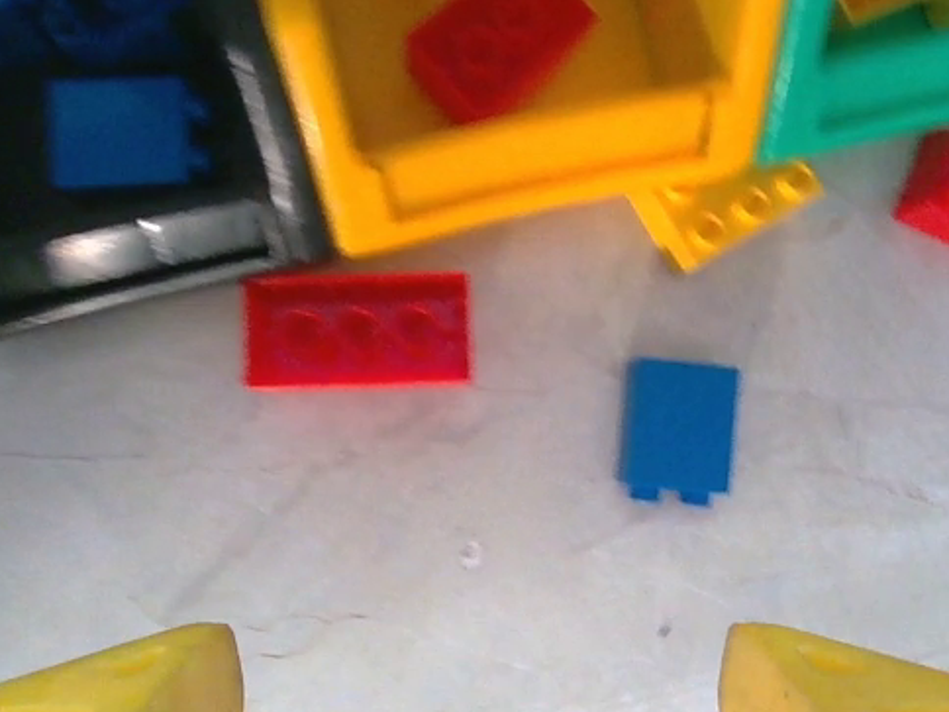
**Question:** If you kept only the pixel columns with index above width / 2, would the yellow brick at (x=726, y=210) still be visible?
**Answer:** yes

**Question:** Cropping away the half of the image without the blue brick at (x=679, y=430), which half would be kept, left or right?
**Answer:** right

**Question:** If a vertical line is drawn on the image halfway between the yellow brick at (x=726, y=210) and the red flat brick at (x=357, y=330), is the yellow brick at (x=726, y=210) to its left or right?
**Answer:** right

**Question:** Would cropping away the left half of the photo leave the blue brick at (x=679, y=430) in it?
**Answer:** yes

